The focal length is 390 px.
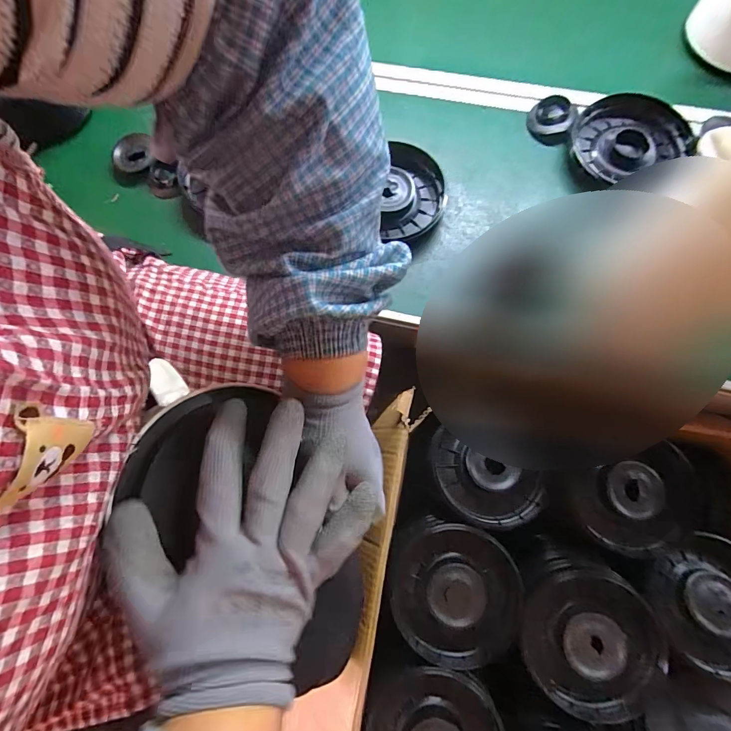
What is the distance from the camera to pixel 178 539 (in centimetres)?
23.0

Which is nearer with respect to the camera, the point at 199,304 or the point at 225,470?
the point at 225,470

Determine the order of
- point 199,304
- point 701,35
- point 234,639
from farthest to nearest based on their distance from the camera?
point 701,35
point 199,304
point 234,639

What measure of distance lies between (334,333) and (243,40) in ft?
0.467

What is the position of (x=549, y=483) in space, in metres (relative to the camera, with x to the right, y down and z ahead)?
(0.221, 0.141, 0.469)

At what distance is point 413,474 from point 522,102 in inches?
19.96

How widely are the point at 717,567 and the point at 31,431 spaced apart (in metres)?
0.628

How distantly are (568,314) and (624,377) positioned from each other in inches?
3.97

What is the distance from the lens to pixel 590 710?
1.334ft

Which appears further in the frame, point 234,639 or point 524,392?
point 524,392

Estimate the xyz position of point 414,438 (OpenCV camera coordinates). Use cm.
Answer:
(6.8, 10.0, 54.2)

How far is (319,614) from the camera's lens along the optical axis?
1.386ft

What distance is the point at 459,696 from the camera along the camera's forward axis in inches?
16.78

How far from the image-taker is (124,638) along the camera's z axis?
272 mm

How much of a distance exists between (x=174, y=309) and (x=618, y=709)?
593mm

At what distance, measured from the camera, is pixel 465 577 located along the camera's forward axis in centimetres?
42.6

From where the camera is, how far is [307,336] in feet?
0.786

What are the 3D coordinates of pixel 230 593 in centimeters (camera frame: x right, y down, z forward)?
(-7.1, 11.9, 20.5)

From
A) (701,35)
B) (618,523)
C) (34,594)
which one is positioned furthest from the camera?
(701,35)

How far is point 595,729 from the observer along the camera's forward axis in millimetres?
409

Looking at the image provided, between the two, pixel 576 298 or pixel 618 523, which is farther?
pixel 618 523

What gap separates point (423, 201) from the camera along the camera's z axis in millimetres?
478

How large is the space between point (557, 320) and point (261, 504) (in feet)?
1.171
